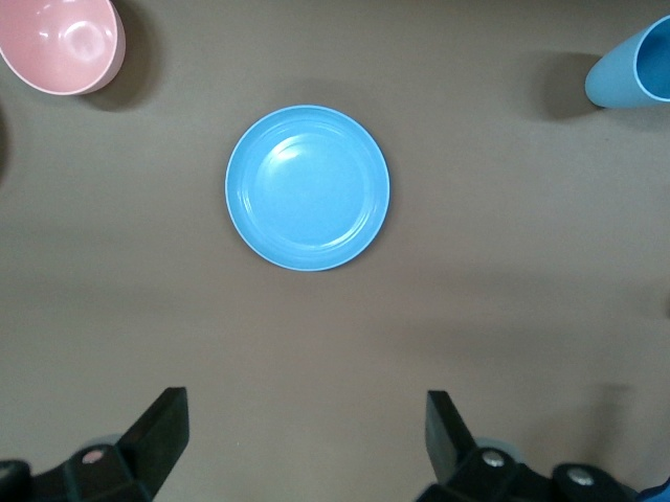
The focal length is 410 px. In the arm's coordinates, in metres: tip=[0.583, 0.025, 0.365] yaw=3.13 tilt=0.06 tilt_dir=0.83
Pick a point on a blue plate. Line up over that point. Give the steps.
Blue plate: pixel (308, 190)
Spot straight below the gripper: (336, 255)
Gap right in the picture ≈ -0.035 m
Gap up in the picture ≈ 0.082 m
Picture right, in the arm's axes = (cos(yaw), sin(yaw)) = (cos(3.13), sin(3.13)) = (-1.000, 0.012)
Picture up, in the arm's axes = (-sin(yaw), cos(yaw)) = (-0.012, -1.000)
Move = gap right * picture right + gap up * picture up = -0.035 * (-1.000, 0.012) + 0.082 * (-0.012, -1.000) = (0.034, -0.082) m
Target = tip + move = (0.583, 0.025) + (0.034, -0.082) = (0.617, -0.057) m
Length of the move = sqrt(0.034^2 + (-0.082)^2) = 0.089 m
Already lined up (within 0.02 m)? 0.089 >= 0.02, so no
